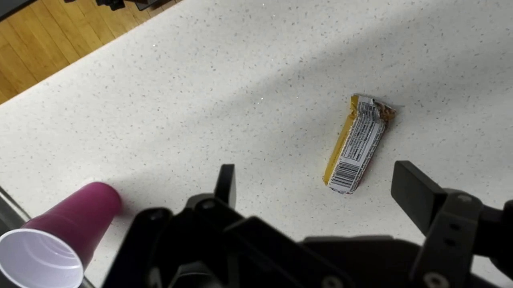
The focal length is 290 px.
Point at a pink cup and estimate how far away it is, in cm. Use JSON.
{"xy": [47, 249], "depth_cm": 35.5}
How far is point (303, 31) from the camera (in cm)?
31.9
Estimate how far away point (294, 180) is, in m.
0.391
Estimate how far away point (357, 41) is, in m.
0.320
